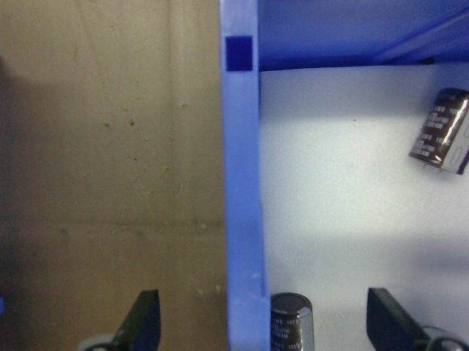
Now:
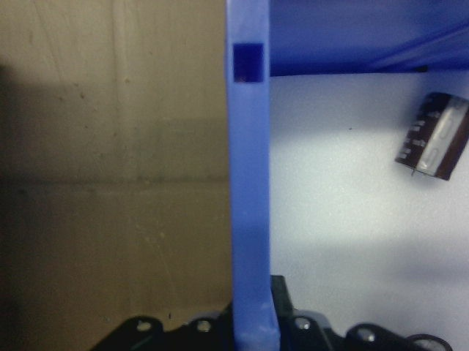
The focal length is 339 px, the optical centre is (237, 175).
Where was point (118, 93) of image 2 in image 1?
[173, 121]
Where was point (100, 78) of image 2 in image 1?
[152, 102]
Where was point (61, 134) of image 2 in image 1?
[106, 167]
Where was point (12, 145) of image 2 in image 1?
[53, 178]
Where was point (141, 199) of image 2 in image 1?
[196, 246]
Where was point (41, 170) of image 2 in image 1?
[83, 207]
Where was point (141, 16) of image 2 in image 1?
[204, 27]
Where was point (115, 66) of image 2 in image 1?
[171, 87]
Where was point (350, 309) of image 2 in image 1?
out of view
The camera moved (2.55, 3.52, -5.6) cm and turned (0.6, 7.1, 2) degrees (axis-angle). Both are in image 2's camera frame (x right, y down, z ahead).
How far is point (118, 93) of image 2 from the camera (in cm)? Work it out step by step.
Same point in image 1: (173, 121)
Lens distortion: small
Corrected for the turn = (173, 121) rotated by (-0.6, -7.1, -2) degrees = (126, 126)
Disparity in y = 126 − 93 = 33 px
Pixels from centre = 126 − 175 = -49 px
Depth = (focal length × move down − pixels from centre × move ahead) / disparity = (339 × 3.52 − (-49) × (-5.6)) / 33 = (1193.28 − 274.4) / 33 = 918.88 / 33 = 27.8 cm
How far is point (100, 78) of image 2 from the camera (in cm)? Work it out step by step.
Same point in image 1: (152, 102)
Lens distortion: small
Corrected for the turn = (152, 102) rotated by (-0.6, -7.1, -2) degrees = (103, 107)
Disparity in y = 107 − 78 = 29 px
Pixels from centre = 107 − 175 = -68 px
Depth = (focal length × move down − pixels from centre × move ahead) / disparity = (339 × 3.52 − (-68) × (-5.6)) / 29 = (1193.28 − 380.8) / 29 = 812.48 / 29 = 28.0 cm
